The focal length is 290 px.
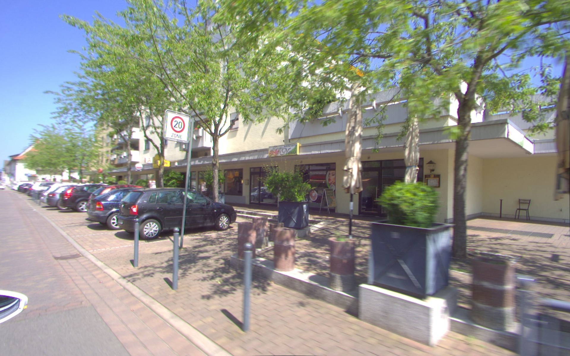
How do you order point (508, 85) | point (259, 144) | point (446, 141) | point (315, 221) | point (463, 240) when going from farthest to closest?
point (259, 144) > point (315, 221) > point (446, 141) > point (463, 240) > point (508, 85)

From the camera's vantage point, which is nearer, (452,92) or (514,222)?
(452,92)

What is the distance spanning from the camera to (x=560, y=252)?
6.37 meters

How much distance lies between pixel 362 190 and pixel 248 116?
4208mm

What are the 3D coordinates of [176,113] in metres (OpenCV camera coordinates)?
(-2.62, -1.62, 6.98)

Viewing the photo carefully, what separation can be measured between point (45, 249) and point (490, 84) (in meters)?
9.45

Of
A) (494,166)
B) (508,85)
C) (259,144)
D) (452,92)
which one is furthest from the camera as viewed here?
(259,144)

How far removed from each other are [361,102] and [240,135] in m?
17.5

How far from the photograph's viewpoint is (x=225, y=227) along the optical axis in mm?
10299

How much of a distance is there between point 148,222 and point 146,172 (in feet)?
95.4

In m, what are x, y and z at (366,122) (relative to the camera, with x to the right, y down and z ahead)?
(2.61, -1.87, 9.37)

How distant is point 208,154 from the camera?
22303mm

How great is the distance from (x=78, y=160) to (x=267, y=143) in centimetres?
2529

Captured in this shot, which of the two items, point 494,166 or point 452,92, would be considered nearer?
point 452,92

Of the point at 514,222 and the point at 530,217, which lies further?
the point at 530,217

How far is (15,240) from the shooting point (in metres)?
8.19

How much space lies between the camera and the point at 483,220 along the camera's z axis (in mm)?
12076

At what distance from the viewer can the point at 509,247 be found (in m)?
6.83

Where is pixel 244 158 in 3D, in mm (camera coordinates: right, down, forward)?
(-2301, -1338, 16548)

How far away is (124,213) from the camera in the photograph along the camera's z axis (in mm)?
8676

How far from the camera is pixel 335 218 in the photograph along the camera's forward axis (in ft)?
39.0

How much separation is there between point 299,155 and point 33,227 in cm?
1045

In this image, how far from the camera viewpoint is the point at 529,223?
11.4 meters
